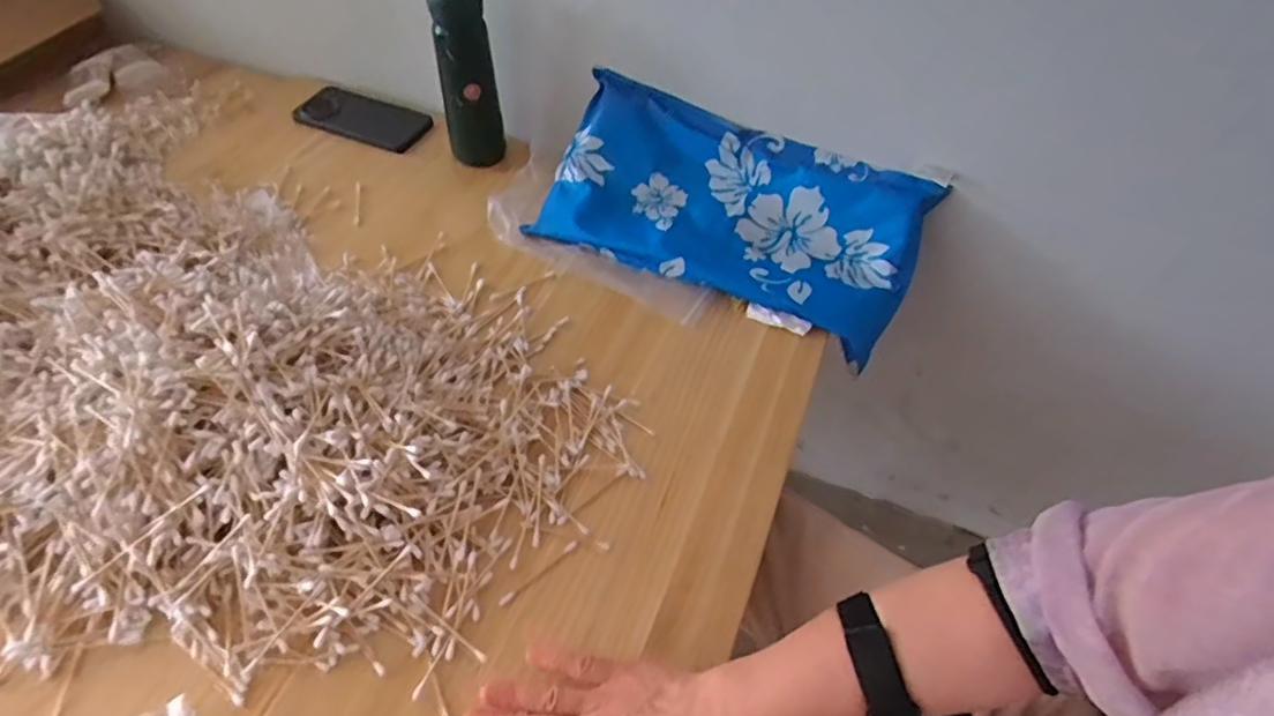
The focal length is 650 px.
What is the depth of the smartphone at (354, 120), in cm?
75.5
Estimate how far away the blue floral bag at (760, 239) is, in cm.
64.6
